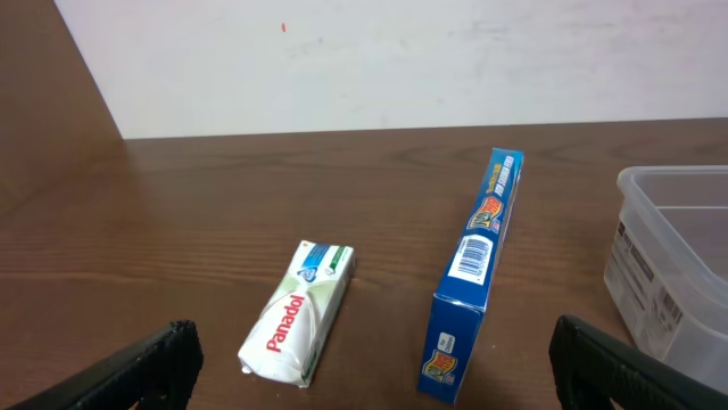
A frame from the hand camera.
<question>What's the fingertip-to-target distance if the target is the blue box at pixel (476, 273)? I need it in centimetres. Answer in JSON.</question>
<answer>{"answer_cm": 11.3}</answer>
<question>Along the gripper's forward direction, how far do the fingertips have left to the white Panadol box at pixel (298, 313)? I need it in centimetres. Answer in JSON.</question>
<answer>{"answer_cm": 14.0}</answer>
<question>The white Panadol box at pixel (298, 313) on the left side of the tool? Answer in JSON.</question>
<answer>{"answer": true}</answer>
